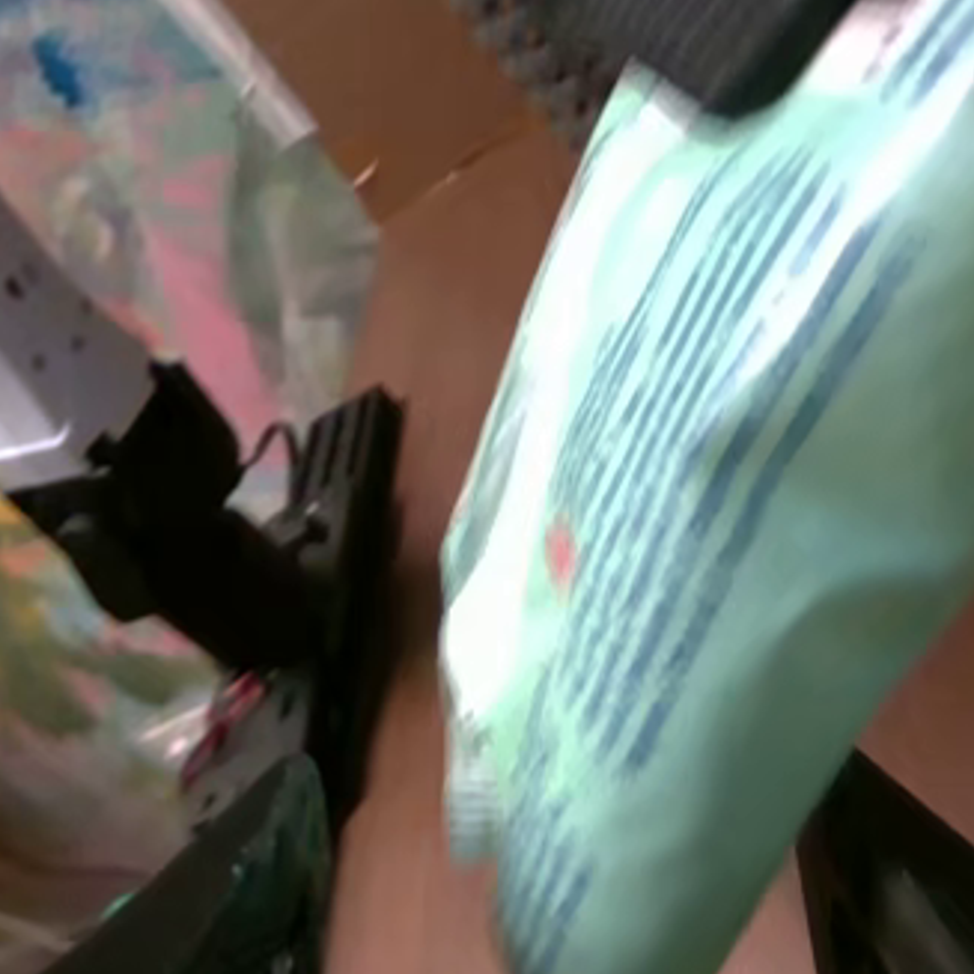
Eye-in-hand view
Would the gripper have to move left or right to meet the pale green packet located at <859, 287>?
Right.
